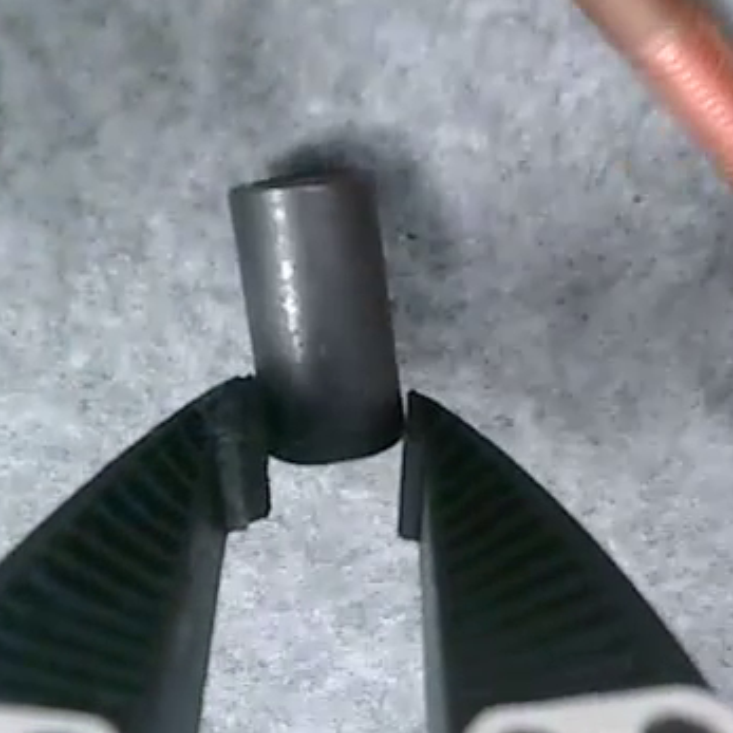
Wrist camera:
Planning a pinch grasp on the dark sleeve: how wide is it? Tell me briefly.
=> Best guess: 17 millimetres.
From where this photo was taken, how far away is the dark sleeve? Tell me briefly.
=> Maybe 109 millimetres.
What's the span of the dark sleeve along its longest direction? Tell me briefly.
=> Probably 34 millimetres.
